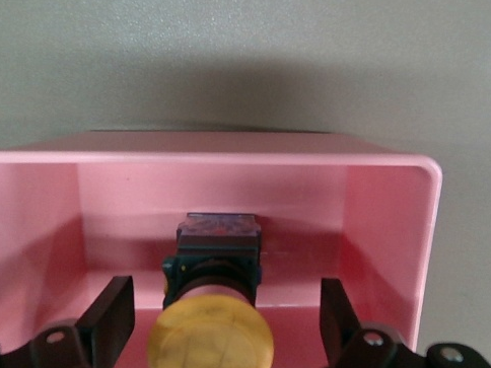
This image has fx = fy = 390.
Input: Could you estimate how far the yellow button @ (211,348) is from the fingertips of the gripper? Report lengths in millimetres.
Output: Approx. 50 mm.
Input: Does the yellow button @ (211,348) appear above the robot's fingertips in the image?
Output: No.
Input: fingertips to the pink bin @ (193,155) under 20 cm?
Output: Yes.
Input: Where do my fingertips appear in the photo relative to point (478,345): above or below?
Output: Above.
